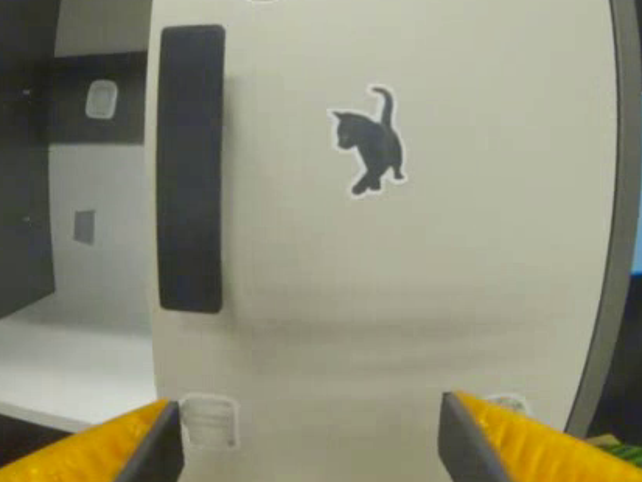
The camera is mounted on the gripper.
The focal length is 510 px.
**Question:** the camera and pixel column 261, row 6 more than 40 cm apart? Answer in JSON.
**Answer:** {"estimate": false}

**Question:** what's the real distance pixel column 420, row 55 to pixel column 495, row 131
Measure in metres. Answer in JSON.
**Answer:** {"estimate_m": 0.056}

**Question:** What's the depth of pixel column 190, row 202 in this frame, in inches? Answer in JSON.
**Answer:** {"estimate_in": 8.2}

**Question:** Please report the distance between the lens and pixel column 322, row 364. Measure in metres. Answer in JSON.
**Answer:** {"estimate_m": 0.259}

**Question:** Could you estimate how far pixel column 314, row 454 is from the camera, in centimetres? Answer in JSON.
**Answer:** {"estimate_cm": 27.3}

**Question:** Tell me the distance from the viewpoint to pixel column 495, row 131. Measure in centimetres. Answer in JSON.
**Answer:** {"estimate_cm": 22.8}

